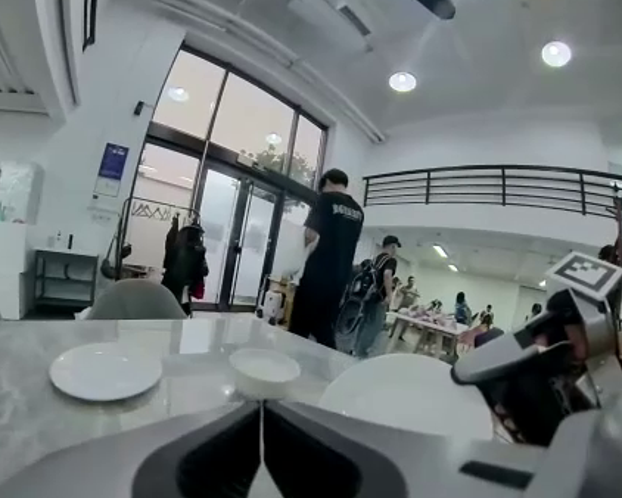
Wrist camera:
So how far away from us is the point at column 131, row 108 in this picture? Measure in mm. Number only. 2123
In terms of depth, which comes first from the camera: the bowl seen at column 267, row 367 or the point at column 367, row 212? bowl seen at column 267, row 367
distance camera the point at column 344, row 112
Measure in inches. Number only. 195
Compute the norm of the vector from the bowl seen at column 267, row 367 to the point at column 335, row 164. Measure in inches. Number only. 201
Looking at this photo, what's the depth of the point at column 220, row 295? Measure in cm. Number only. 334
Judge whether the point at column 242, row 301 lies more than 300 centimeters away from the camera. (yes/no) Yes
